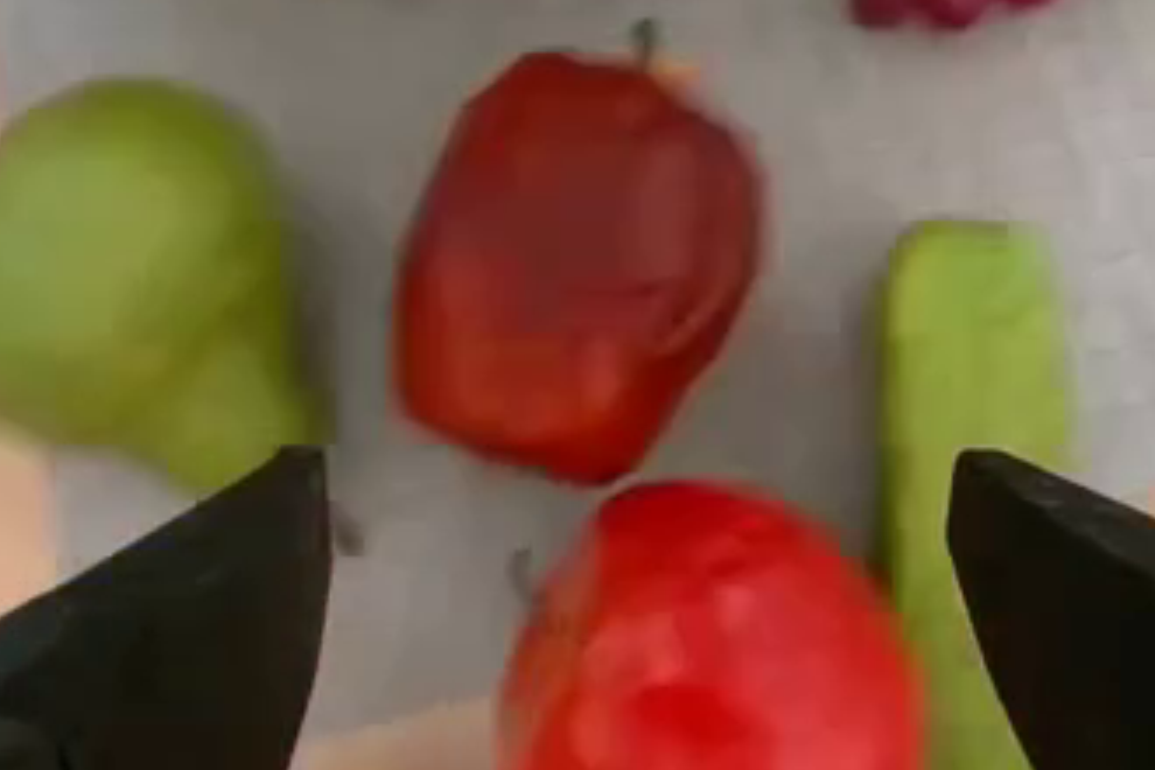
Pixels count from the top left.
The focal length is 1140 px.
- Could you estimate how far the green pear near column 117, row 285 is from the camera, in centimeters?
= 20.7
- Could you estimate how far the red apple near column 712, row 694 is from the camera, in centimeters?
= 17.0
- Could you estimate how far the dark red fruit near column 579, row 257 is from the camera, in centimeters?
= 20.3
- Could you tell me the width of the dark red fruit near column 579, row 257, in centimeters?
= 6.3
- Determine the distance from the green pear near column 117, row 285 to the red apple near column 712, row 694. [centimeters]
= 12.6
